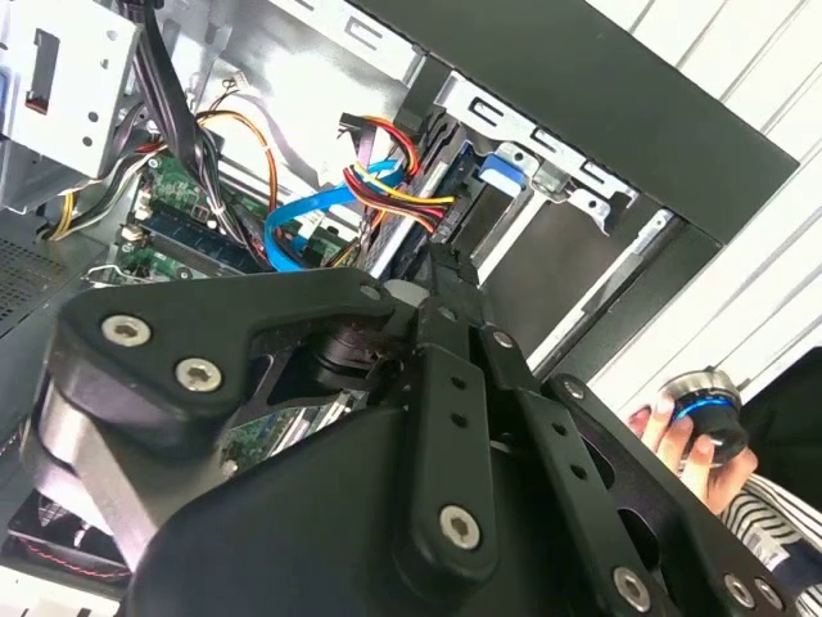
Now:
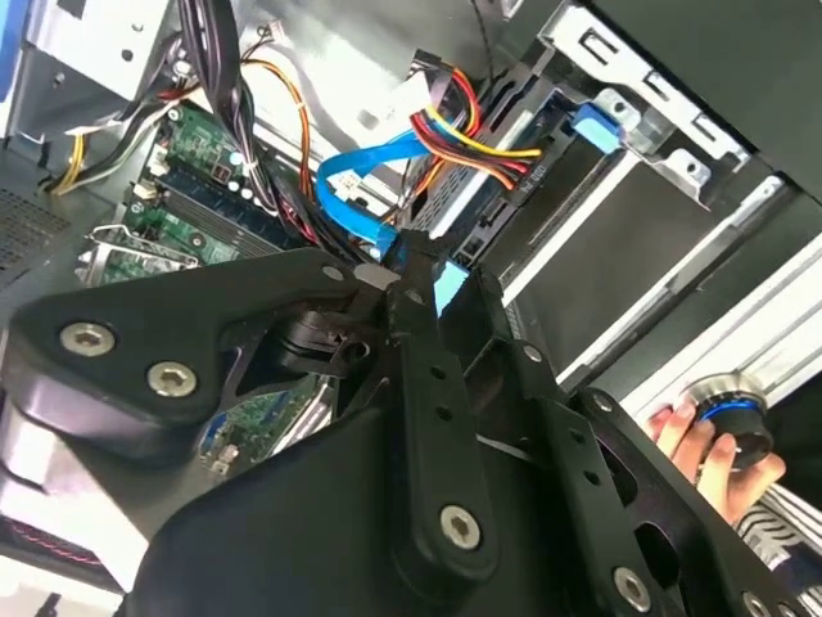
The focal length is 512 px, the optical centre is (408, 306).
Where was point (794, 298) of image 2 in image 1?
[758, 297]
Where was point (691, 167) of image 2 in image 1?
[592, 204]
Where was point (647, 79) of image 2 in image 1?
[534, 135]
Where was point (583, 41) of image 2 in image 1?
[472, 108]
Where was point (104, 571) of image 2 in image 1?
[112, 582]
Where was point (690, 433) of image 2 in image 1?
[670, 429]
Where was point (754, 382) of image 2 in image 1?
[727, 379]
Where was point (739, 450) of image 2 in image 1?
[717, 445]
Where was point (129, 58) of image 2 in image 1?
[89, 144]
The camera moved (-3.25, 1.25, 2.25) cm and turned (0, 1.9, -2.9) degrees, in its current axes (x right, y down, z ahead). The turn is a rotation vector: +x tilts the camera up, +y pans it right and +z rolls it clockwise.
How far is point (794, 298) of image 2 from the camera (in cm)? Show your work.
Match in image 1: (758, 297)
Lens distortion: small
Without the rotation = (758, 297) rotated by (0, -1.9, 2.9) degrees = (734, 314)
Disparity in x = 734 - 794 = -60 px
Pixels from centre = 734 - 408 = 326 px
Depth = (focal length * move right - pixels from centre * move ahead) / disparity = (512 * (-3.25) - 326 * 2.25) / (-60) = (-1664 - 733.5) / (-60) = -2397.5 / (-60) = 40.0 cm
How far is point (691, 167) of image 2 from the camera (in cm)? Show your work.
Match in image 1: (592, 204)
Lens distortion: small
Without the rotation = (592, 204) rotated by (0, -1.9, 2.9) degrees = (578, 214)
Disparity in x = 578 - 691 = -113 px
Pixels from centre = 578 - 408 = 170 px
Depth = (focal length * move right - pixels from centre * move ahead) / disparity = (512 * (-3.25) - 170 * 2.25) / (-113) = (-1664 - 382.5) / (-113) = -2046.5 / (-113) = 18.1 cm
